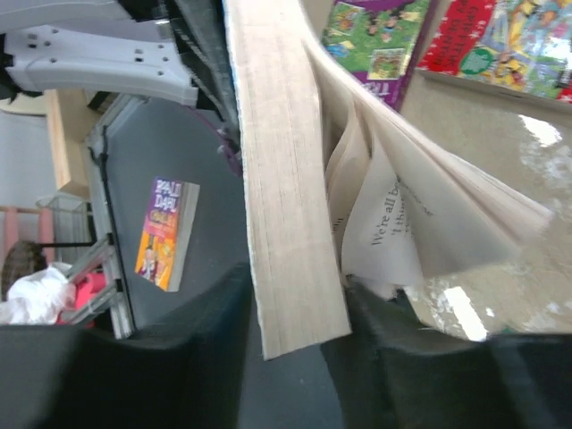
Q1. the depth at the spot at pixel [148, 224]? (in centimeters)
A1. The spot at pixel [148, 224] sits about 67 cm away.

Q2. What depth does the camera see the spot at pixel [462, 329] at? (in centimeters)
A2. Looks like 37 cm.

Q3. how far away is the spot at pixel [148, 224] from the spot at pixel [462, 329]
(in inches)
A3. Looks like 22 in.

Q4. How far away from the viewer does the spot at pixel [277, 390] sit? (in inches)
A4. 20 in.

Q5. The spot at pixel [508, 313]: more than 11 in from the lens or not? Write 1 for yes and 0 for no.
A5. 1

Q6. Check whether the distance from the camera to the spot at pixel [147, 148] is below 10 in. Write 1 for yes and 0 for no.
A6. 0

